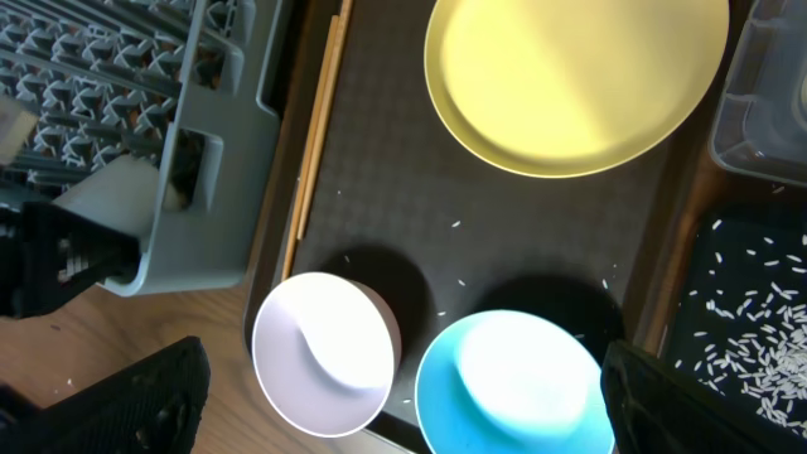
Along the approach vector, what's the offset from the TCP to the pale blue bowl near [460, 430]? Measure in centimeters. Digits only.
12.8
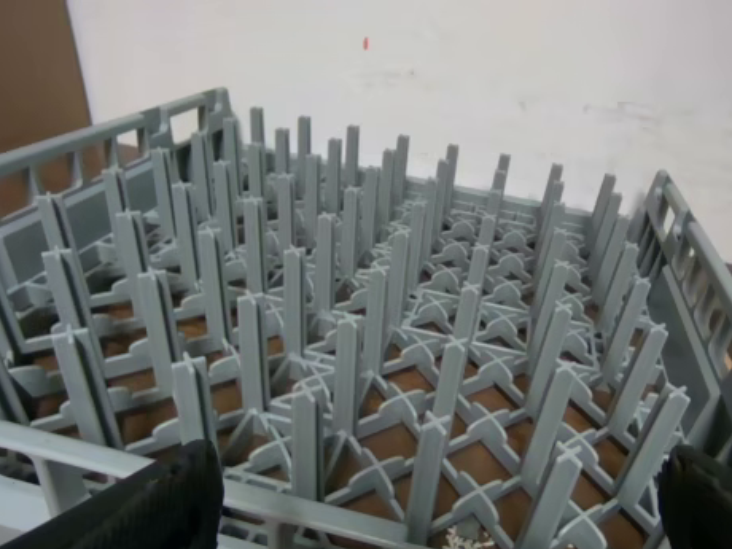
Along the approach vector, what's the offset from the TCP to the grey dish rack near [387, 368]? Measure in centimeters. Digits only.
22.2
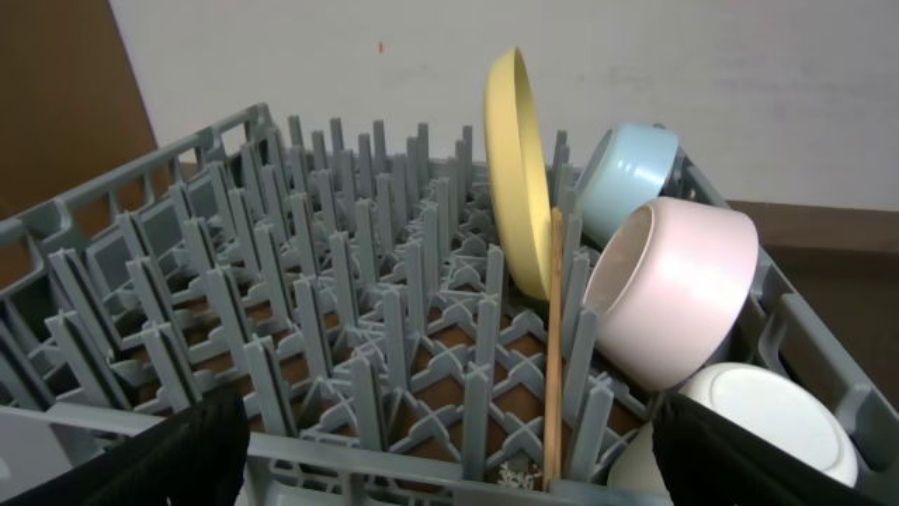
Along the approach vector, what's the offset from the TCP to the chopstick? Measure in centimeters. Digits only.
15.8
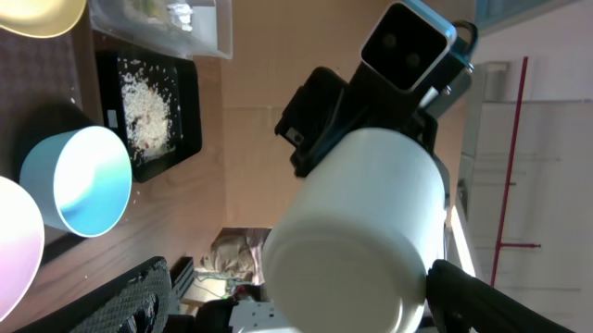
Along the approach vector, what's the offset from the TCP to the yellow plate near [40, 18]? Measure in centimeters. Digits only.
25.9
